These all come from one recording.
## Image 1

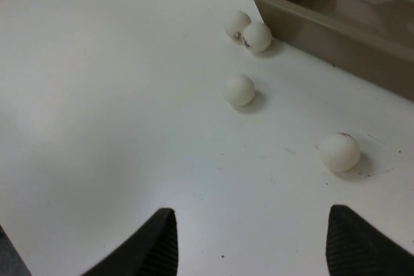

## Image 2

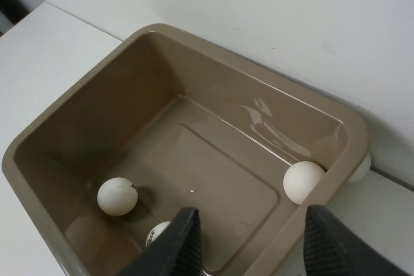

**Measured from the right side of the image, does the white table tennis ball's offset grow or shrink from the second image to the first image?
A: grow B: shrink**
B

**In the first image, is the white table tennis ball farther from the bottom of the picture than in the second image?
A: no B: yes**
B

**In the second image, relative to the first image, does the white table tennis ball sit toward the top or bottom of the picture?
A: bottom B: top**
A

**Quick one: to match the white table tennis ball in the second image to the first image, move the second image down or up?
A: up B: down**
A

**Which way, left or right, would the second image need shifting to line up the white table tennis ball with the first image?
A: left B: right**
B

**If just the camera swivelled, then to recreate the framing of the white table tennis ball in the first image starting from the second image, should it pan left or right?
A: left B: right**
A

